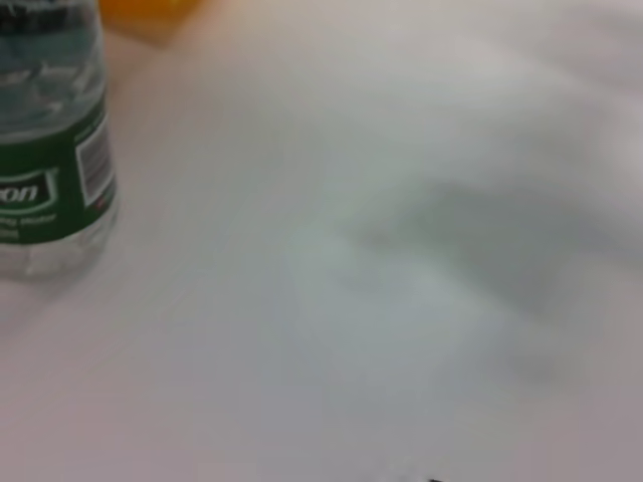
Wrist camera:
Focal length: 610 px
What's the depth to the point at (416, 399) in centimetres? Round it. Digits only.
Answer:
25
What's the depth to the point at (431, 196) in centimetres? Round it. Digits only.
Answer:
31
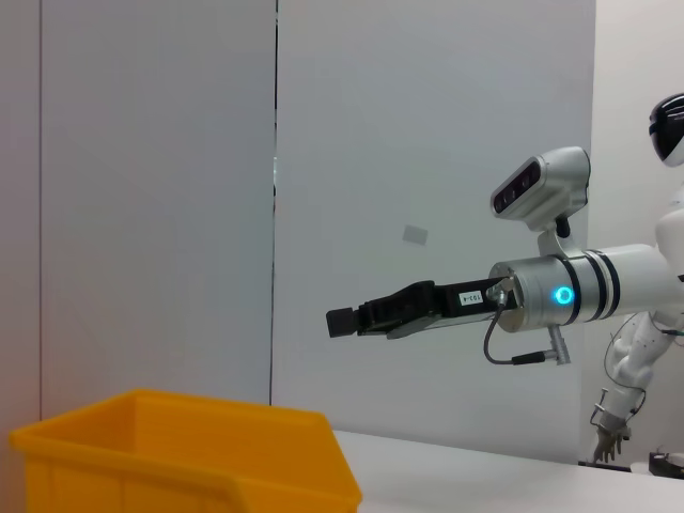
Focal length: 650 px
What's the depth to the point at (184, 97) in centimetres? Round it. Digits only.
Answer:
69
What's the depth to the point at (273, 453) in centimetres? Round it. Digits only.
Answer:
53
